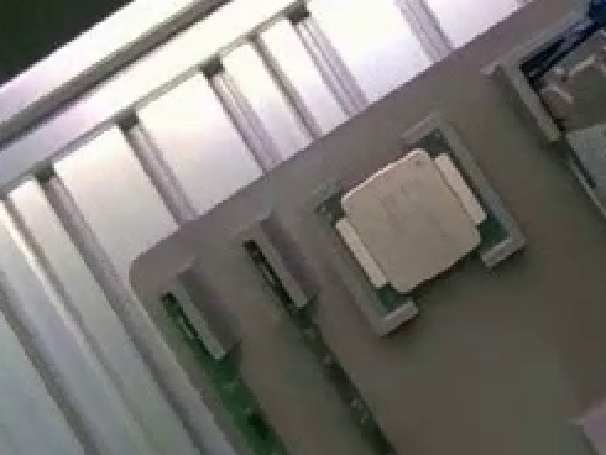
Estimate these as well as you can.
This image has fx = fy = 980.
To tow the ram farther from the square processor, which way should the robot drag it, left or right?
left
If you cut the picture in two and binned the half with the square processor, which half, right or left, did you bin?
right
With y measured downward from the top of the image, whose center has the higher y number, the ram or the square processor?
the ram
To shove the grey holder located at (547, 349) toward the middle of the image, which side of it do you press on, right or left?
right
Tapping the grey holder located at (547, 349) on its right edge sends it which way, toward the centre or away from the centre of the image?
toward the centre
